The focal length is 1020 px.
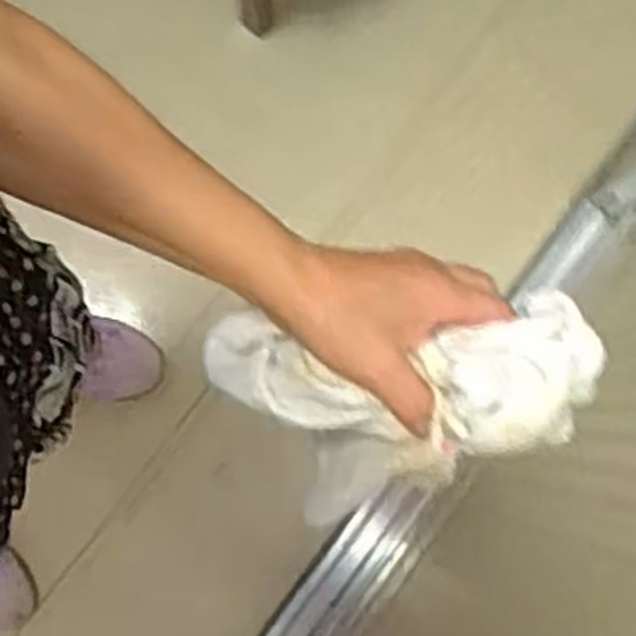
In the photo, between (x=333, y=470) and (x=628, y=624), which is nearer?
(x=333, y=470)

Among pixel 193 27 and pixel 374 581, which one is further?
pixel 193 27

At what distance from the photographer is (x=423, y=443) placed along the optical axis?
19.61 inches

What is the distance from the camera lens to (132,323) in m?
1.205

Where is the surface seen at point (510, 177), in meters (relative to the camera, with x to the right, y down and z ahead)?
(0.251, -0.183, 1.343)

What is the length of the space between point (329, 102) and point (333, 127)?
3.6 centimetres

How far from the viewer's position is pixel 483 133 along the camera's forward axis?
4.361 feet

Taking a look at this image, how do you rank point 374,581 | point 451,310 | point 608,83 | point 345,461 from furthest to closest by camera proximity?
point 608,83 → point 374,581 → point 345,461 → point 451,310

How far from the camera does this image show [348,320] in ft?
1.496

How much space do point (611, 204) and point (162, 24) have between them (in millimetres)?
629

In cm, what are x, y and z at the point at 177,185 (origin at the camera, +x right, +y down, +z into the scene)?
(-5.8, -5.4, 41.7)

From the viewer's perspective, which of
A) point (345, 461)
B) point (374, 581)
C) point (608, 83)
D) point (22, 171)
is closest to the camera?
point (22, 171)

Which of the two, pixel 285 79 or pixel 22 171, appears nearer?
pixel 22 171

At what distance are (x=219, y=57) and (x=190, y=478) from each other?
1.841 ft

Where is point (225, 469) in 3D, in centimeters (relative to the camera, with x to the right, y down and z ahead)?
(-11.1, 18.1, 123.7)

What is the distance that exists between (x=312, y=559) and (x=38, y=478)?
34.0 cm

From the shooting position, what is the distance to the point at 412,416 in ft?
1.590

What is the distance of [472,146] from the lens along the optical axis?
1.341m

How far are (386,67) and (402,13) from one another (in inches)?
2.85

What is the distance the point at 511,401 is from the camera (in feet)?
1.553

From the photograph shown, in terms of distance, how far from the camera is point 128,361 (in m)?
1.212

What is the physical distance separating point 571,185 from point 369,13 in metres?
0.344

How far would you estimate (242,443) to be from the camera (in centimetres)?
123.8
